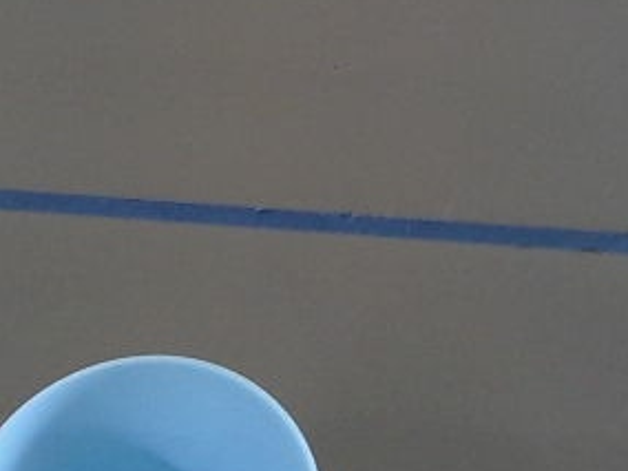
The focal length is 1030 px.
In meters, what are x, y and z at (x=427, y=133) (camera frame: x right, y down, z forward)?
(0.044, -0.039, 0.396)

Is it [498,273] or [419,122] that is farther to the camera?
[419,122]

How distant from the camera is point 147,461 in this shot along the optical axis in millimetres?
257

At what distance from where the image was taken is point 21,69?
0.41 meters

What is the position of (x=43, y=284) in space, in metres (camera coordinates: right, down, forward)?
(-0.091, 0.016, 0.345)

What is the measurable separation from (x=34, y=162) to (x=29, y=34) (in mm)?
75

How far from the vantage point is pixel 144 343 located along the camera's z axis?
0.33 m

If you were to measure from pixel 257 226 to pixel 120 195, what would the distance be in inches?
2.03

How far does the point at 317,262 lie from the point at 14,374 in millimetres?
106

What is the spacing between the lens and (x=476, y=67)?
423mm

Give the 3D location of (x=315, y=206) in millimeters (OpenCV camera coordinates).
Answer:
(0, -10, 371)

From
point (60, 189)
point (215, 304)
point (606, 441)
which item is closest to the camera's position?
point (606, 441)

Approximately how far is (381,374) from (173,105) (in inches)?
5.72

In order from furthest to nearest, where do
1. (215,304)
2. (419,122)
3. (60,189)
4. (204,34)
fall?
(204,34) → (419,122) → (60,189) → (215,304)

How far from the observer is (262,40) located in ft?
1.41

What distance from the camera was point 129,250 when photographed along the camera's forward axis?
355 mm

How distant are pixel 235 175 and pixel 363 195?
0.157 feet

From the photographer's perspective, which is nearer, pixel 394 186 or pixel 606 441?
pixel 606 441

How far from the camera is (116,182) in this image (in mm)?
376

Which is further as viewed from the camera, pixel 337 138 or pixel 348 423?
pixel 337 138

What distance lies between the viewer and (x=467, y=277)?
351mm

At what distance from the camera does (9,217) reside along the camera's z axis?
1.192ft

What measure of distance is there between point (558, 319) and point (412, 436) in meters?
0.07
